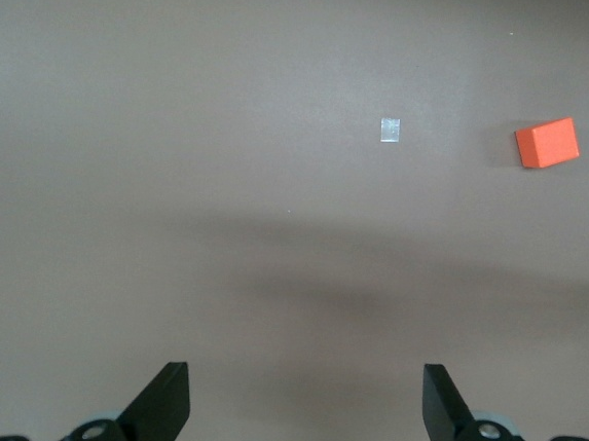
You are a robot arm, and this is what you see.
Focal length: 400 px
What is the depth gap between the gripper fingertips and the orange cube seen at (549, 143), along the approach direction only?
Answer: About 32.4 centimetres.
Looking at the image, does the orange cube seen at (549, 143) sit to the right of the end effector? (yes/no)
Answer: Yes.
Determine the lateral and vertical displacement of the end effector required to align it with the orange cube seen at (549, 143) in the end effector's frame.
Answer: 27.1 centimetres to the right, 12.9 centimetres up.
